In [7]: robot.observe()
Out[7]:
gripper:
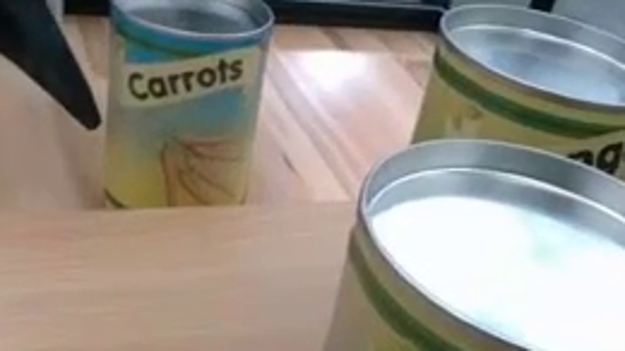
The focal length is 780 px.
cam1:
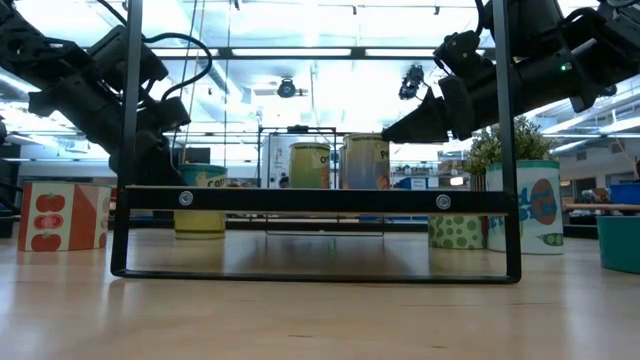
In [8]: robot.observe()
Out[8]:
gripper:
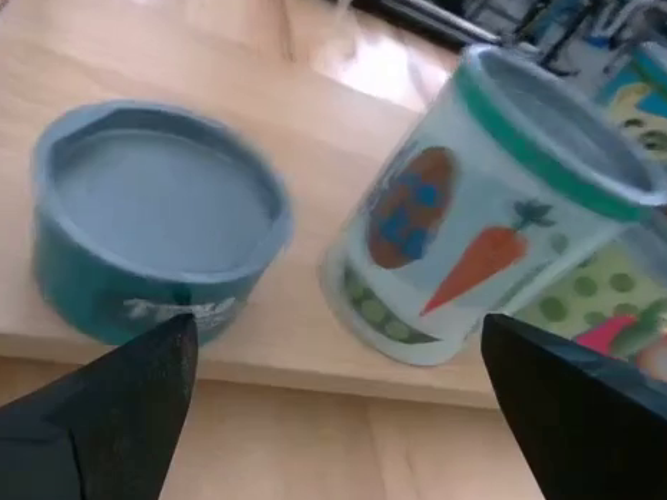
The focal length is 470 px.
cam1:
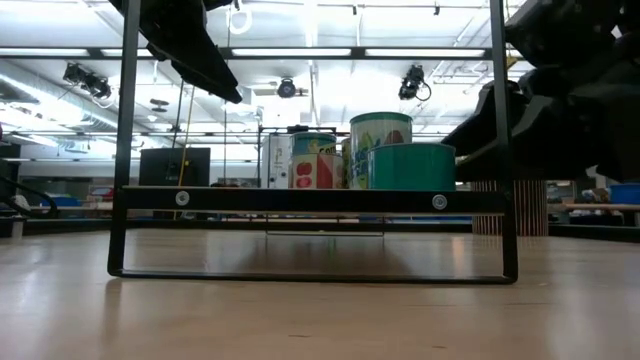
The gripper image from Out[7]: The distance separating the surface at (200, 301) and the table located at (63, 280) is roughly 5cm.
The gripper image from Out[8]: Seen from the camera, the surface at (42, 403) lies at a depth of 6cm.
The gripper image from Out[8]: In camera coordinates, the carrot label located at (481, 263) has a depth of 12cm.
